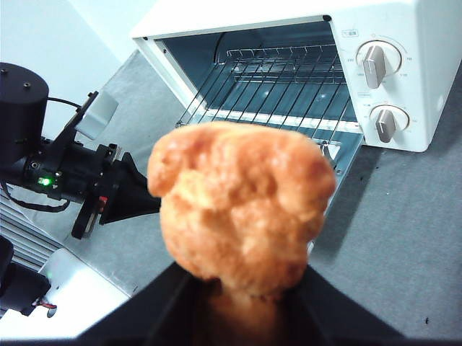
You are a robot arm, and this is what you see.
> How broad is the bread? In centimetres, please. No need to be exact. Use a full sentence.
To grasp the bread, the gripper must open about 4 centimetres.
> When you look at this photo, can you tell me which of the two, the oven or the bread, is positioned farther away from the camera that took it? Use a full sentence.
When the oven and the bread are compared by camera distance, the farther is the oven.
